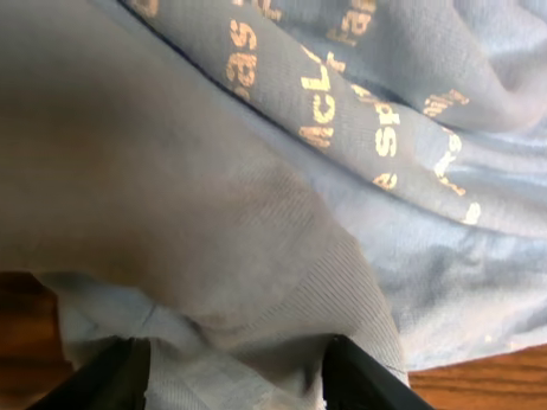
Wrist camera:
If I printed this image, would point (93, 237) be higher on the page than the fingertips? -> Yes.
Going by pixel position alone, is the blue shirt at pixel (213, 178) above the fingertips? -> Yes.
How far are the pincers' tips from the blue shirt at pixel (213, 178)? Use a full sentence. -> From the end effector fingertips to the blue shirt at pixel (213, 178) it is 4.3 centimeters.
